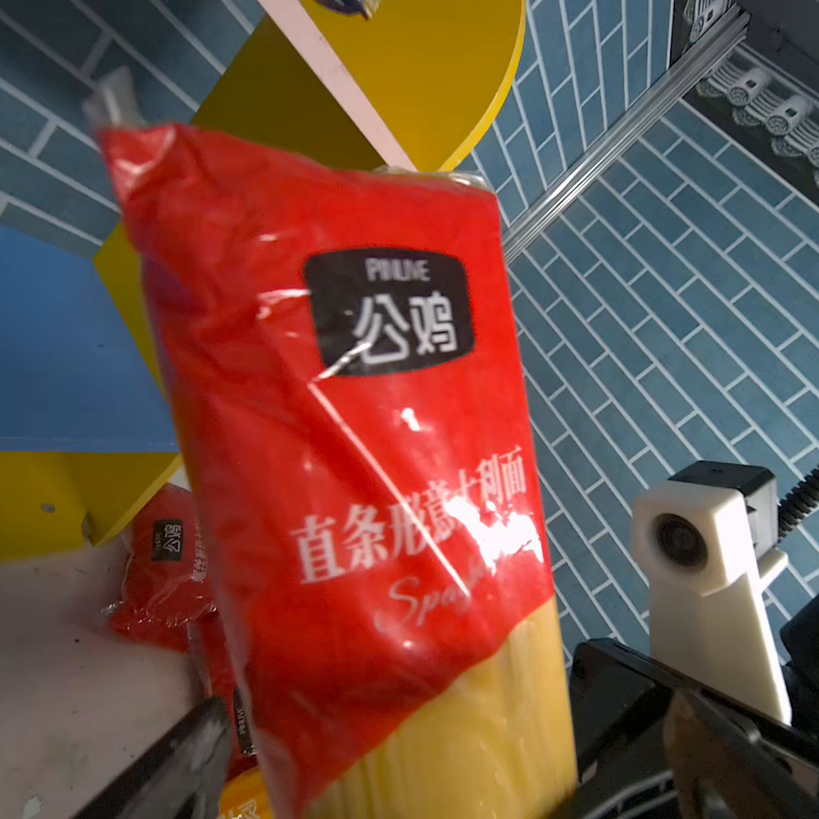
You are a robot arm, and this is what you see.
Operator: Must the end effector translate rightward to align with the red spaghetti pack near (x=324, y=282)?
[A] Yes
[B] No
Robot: [B] No
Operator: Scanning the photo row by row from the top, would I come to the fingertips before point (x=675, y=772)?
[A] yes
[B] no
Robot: [A] yes
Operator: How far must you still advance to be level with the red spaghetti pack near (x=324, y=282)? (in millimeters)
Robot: 24 millimeters.
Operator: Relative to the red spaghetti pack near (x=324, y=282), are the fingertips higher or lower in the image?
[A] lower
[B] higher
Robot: [A] lower
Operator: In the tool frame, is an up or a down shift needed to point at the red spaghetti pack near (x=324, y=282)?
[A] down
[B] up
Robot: [B] up
